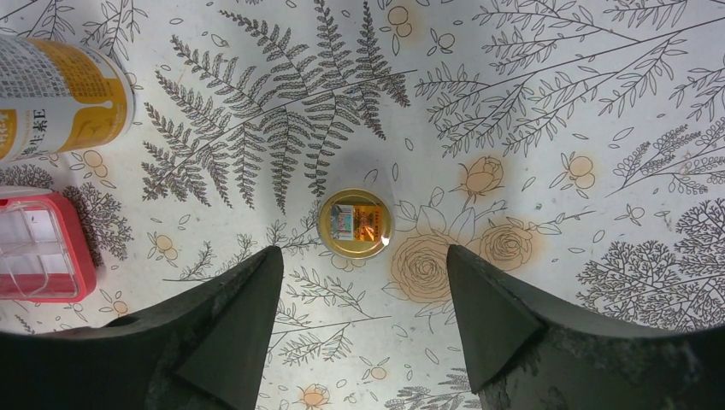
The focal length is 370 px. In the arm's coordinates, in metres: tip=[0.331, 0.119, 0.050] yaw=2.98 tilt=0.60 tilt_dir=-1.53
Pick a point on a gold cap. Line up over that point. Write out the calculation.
Gold cap: at (356, 223)
Spot straight below the gripper: (373, 228)
Offset right in the image ≈ -0.008 m
Offset up in the image ≈ 0.002 m
Image right, in the arm's axes = (cos(yaw), sin(yaw)) = (cos(2.98), sin(2.98)) = (-0.987, 0.161)
Image up, in the arm's axes = (-sin(yaw), cos(yaw)) = (-0.161, -0.987)
Move = offset right × image right + offset up × image up = -0.008 × (-0.987, 0.161) + 0.002 × (-0.161, -0.987) = (0.008, -0.003) m
Target = tip + move = (0.331, 0.119) + (0.008, -0.003) = (0.339, 0.116) m
Distance to move = √(0.008² + (-0.003)²) = 0.009 m
Lined up already (within 0.02 m)? 0.009 < 0.02, so yes
